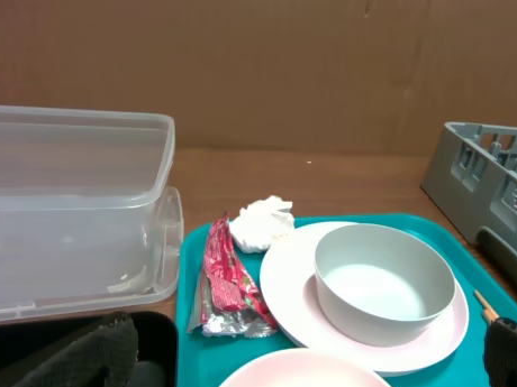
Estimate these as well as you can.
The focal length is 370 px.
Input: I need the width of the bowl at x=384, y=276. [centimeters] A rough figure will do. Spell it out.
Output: eleven centimetres
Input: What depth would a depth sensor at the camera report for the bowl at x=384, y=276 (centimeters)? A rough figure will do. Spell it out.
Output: thirty-six centimetres
